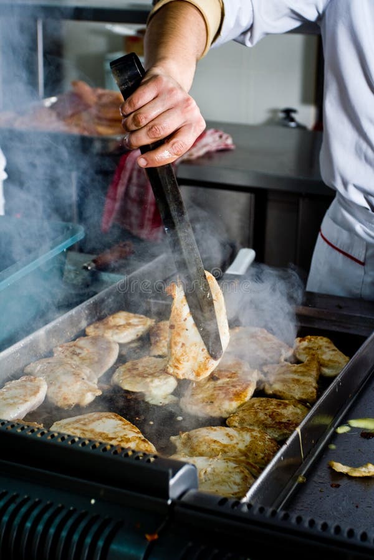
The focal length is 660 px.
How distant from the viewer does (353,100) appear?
2.55 metres

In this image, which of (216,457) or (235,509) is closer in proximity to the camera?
(235,509)

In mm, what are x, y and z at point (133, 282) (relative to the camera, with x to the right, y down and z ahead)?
(-206, 11, 2533)

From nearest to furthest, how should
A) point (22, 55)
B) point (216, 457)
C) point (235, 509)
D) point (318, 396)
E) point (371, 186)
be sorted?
point (235, 509) < point (216, 457) < point (318, 396) < point (371, 186) < point (22, 55)

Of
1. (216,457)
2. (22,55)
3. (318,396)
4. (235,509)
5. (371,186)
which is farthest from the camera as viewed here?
(22,55)

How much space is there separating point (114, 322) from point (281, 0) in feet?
4.65

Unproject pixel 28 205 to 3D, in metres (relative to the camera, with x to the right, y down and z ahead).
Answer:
(-0.86, -0.41, 3.56)

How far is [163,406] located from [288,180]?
2.46 metres

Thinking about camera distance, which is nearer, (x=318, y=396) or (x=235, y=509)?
(x=235, y=509)

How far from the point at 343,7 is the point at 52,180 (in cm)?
263

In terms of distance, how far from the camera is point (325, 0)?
2.57 meters

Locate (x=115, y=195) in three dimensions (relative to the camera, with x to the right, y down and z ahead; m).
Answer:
(-0.47, -0.56, 4.32)

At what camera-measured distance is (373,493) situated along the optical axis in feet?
5.05

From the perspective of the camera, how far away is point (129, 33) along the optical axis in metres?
6.47

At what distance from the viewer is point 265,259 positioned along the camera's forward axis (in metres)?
4.55

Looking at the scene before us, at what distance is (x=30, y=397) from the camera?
75.4 inches

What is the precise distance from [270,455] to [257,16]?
1.74 meters

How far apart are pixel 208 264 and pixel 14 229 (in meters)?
0.83

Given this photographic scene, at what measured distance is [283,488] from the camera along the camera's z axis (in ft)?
4.96

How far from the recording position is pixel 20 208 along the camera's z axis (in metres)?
3.36

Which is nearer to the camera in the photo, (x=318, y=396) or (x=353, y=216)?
(x=318, y=396)

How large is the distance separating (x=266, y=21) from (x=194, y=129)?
3.56 feet

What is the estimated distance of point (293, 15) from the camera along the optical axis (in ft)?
8.74
